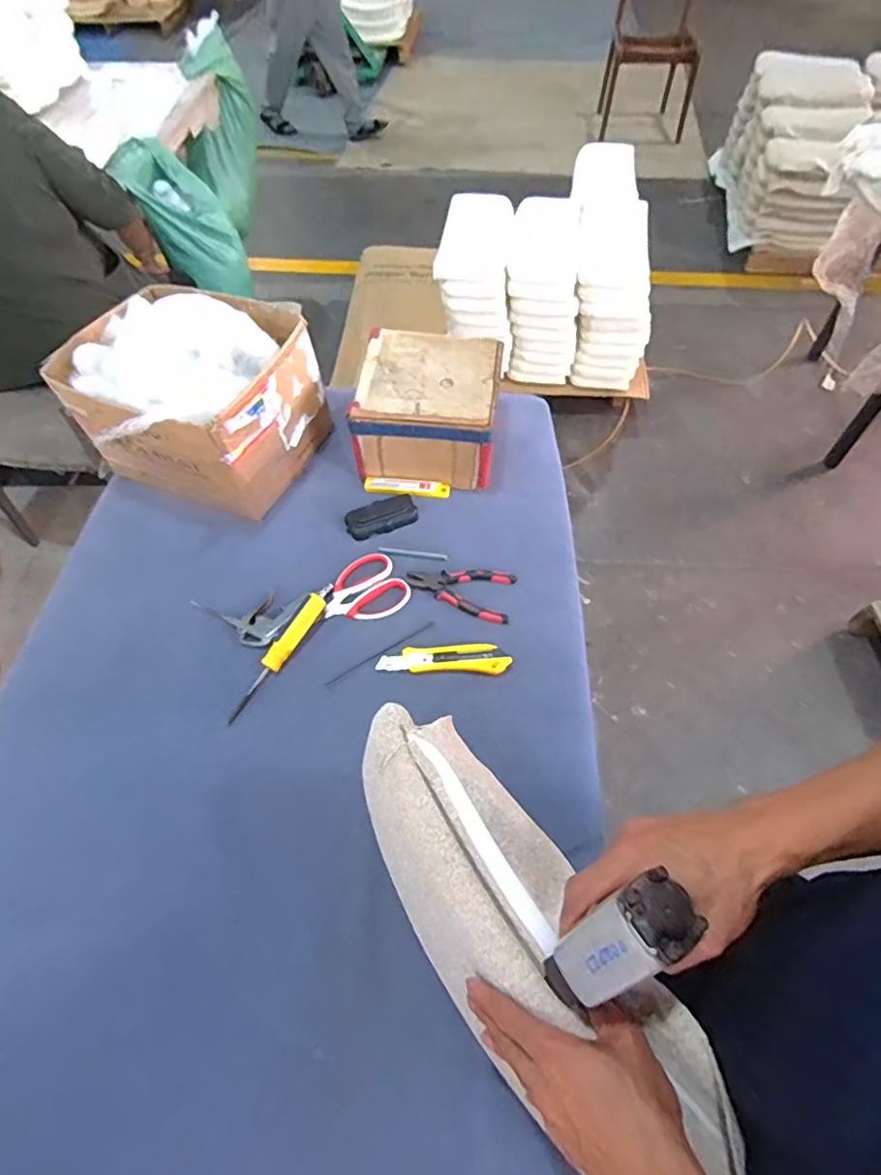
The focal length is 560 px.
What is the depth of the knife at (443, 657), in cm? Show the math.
Edges: (381, 656), (513, 660)
Actual span across the line of sight ≈ 17.3 cm
Span in the image = √((513 - 381)² + (660 - 656)²) = 132 px
Distance from the camera = focal length · actual span / span in the image = 560 · 17.3 / 132 = 73.4 cm
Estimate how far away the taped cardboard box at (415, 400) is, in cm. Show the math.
Edges: (424, 333), (424, 482)
Actual span across the line of sight ≈ 24.0 cm
Span in the image = 482 - 333 = 149 px
Distance from the camera = focal length · actual span / span in the image = 560 · 24.0 / 149 = 90.2 cm
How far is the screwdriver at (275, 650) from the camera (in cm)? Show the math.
Edges: (328, 593), (228, 717)
Actual span across the line of sight ≈ 20.7 cm
Span in the image = √((328 - 228)² + (717 - 593)²) = 159 px
Distance from the camera = focal length · actual span / span in the image = 560 · 20.7 / 159 = 72.9 cm
